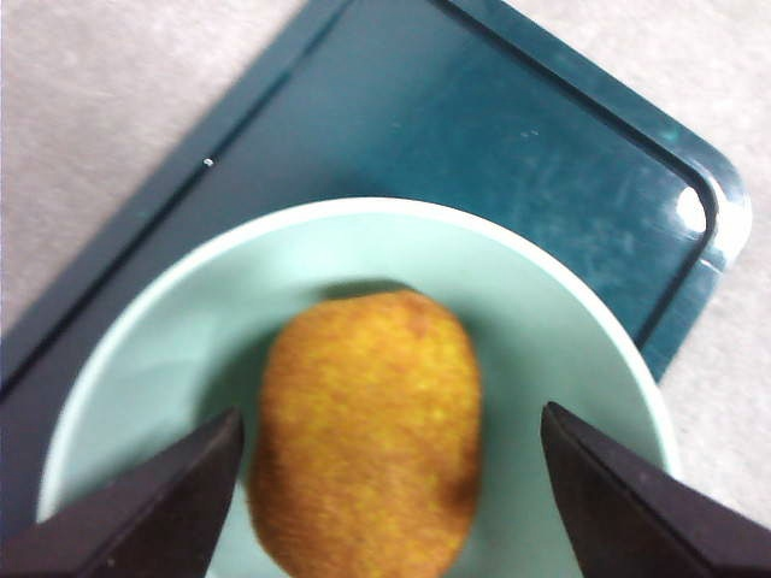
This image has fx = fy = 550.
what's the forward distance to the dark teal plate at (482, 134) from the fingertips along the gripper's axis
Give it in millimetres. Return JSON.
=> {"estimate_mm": 84}
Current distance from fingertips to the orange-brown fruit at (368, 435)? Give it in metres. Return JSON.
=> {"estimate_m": 0.011}
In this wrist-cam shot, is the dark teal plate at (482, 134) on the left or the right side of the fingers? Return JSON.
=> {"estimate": "right"}
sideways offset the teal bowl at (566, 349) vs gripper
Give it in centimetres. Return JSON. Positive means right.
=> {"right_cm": 3.7}
